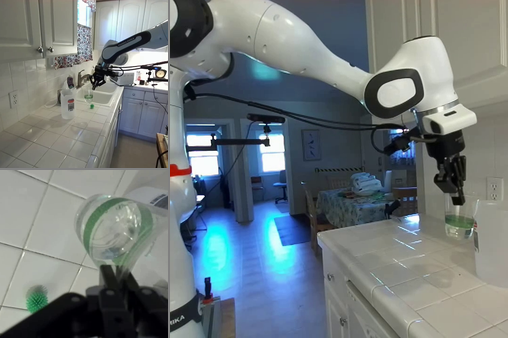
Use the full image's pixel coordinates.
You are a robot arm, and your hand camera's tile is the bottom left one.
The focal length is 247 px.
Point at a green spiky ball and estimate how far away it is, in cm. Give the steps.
Position in the image: (36, 301)
Opposite edges: (26, 306), (45, 295)
Span in the image = √((45 − 26)² + (306 − 295)²) = 22 px
Physical span ≈ 3.8 cm
Distance = focal length × physical span / span in the image = 247 × 3.8 / 22 = 42.7 cm
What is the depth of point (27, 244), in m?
0.401
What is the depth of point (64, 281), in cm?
45.4
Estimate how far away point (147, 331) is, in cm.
11.4
